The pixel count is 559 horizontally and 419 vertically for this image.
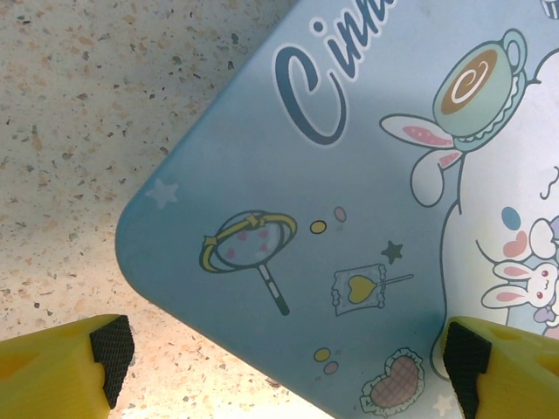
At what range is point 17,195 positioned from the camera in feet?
0.412

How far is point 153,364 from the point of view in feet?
0.461

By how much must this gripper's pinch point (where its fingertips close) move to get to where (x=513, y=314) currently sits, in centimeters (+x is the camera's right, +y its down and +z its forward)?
(6.8, -0.3, 0.6)

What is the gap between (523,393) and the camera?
63mm

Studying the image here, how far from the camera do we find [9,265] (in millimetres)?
125

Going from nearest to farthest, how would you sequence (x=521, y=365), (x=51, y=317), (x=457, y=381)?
1. (x=521, y=365)
2. (x=457, y=381)
3. (x=51, y=317)

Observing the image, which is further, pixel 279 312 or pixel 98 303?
pixel 98 303

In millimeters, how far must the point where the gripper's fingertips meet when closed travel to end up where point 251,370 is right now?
72

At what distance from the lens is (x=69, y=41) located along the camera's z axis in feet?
0.422

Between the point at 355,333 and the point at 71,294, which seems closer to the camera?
the point at 355,333

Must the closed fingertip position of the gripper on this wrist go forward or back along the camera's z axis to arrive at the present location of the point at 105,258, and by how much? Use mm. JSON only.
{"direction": "forward", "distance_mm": 41}

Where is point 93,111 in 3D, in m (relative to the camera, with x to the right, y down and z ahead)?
(-0.073, -0.038, 0.132)

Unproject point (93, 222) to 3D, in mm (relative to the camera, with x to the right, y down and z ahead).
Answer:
(-73, 5, 133)

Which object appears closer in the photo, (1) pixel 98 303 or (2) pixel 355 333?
(2) pixel 355 333

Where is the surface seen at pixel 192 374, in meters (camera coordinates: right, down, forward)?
(-0.037, 0.071, 0.145)

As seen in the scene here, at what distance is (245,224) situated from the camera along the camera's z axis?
0.243 feet

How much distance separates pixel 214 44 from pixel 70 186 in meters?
0.082

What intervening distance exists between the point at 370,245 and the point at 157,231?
0.163ft

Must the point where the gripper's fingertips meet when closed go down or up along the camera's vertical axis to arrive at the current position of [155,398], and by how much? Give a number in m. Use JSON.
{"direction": "down", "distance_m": 0.045}

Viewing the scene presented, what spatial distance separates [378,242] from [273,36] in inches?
2.12

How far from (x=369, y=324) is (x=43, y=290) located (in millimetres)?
121

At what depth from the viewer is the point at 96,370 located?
0.259 ft

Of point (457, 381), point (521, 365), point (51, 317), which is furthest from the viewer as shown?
point (51, 317)

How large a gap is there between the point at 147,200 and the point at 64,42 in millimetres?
102

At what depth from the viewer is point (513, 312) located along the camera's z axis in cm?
9.9

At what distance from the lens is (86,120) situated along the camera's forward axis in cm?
13.1

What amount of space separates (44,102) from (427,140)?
0.135 meters
